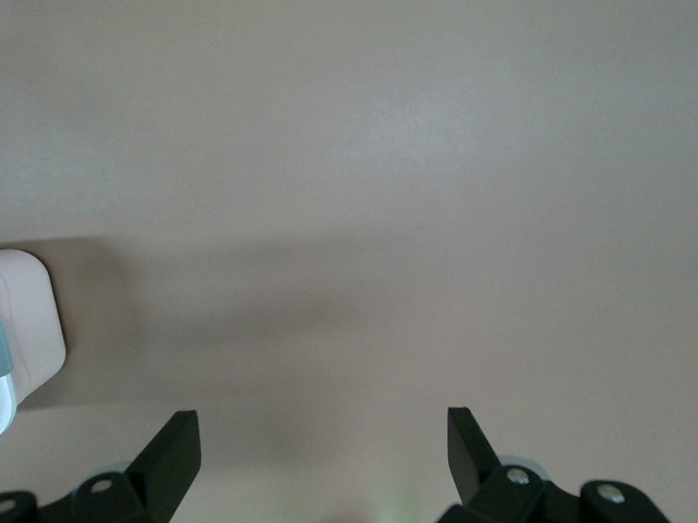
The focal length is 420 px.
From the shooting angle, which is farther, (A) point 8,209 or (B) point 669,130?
(A) point 8,209

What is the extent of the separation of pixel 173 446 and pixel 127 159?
538 mm

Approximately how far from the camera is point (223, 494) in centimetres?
67.2

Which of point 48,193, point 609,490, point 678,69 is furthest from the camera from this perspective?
point 48,193

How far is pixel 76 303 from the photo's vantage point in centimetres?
61.1

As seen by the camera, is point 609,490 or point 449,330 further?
point 449,330

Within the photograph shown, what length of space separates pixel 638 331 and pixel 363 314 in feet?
1.304

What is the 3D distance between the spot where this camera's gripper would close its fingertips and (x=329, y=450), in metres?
0.541

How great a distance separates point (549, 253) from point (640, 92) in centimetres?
23.4

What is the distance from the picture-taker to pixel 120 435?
25.71 inches

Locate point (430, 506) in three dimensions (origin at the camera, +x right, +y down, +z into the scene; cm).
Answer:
(12.5, 38.8, 66.9)

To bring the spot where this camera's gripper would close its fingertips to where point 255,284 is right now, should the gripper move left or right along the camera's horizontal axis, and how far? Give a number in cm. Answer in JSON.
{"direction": "left", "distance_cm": 12.6}

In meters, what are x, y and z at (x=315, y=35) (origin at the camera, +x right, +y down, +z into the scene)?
(-0.046, -0.290, 0.533)

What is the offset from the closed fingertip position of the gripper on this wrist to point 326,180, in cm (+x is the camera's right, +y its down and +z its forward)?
(-2.3, -17.2, 40.6)

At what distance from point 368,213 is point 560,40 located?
32.5 centimetres

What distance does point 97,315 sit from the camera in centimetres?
61.4

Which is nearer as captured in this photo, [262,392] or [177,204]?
[177,204]

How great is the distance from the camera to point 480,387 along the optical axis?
2.053 feet

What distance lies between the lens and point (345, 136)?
55.7 centimetres

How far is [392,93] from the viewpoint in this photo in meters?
0.545

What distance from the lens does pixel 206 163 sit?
568 millimetres

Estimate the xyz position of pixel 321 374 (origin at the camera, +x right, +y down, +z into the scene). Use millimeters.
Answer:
(-45, 165, 627)

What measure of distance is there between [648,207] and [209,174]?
597 millimetres

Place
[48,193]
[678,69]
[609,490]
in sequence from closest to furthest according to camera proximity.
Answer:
1. [609,490]
2. [678,69]
3. [48,193]

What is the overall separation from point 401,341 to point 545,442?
0.278 metres

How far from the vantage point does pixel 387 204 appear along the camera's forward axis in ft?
1.885

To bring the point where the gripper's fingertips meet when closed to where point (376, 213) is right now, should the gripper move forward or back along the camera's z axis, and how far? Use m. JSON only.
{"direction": "forward", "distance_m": 0.413}
